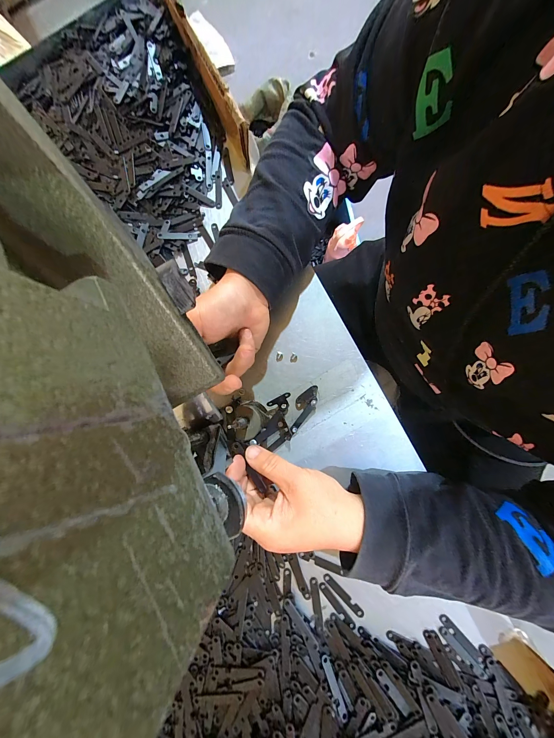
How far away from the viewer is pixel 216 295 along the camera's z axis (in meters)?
0.237

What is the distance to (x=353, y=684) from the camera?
0.849ft

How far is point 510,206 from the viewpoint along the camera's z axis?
0.182 meters

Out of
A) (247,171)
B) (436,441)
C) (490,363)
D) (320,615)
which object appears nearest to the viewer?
(490,363)

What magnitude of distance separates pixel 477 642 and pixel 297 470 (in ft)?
0.848

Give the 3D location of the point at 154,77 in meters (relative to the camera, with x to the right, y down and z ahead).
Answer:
(-0.164, -0.388, 0.354)

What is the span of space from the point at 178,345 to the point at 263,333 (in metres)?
0.147

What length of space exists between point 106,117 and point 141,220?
0.470 feet

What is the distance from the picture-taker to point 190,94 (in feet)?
1.162

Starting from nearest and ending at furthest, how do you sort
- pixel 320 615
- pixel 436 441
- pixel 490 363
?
pixel 490 363 → pixel 320 615 → pixel 436 441

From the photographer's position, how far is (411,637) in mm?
266

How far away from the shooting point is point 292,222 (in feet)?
0.850

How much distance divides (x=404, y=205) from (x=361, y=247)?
0.824 ft

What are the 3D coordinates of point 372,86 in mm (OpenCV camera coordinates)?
(79, -232, 218)

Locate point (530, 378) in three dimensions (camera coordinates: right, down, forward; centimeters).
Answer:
(21.7, 0.8, 22.7)

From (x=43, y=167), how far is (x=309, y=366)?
258mm

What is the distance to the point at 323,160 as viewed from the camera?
0.265 meters

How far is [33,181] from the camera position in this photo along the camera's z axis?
0.268 feet

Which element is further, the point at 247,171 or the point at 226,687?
the point at 247,171

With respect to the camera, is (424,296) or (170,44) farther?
(170,44)

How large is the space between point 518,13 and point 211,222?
0.294 meters

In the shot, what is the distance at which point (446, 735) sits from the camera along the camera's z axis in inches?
9.53
